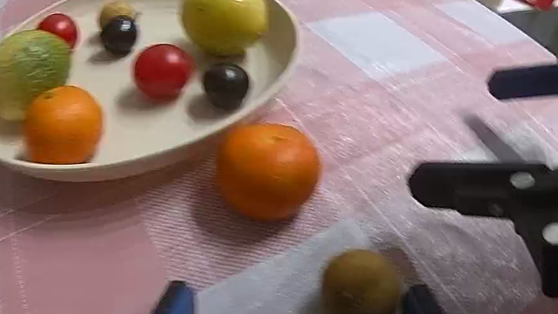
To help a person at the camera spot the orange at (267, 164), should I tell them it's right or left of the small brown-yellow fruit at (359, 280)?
left
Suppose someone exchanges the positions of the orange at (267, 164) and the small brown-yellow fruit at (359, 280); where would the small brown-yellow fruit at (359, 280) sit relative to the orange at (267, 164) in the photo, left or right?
left
